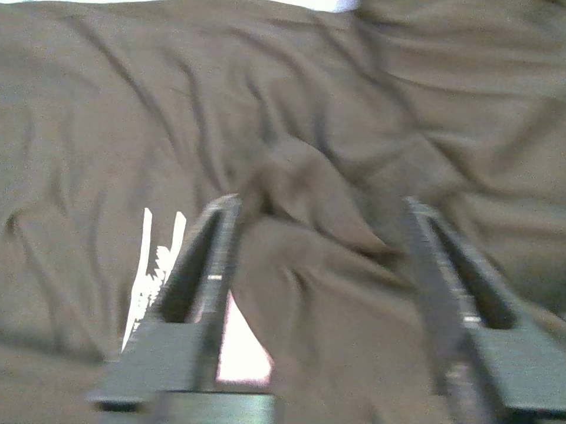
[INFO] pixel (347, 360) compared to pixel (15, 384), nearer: Pixel (347, 360)
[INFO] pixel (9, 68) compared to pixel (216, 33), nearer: Pixel (216, 33)
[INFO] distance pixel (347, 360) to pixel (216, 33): 0.224m
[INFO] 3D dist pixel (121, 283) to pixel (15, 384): 0.108m
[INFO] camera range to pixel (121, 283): 0.252m
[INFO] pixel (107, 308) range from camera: 0.252m
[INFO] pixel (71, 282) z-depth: 0.261m
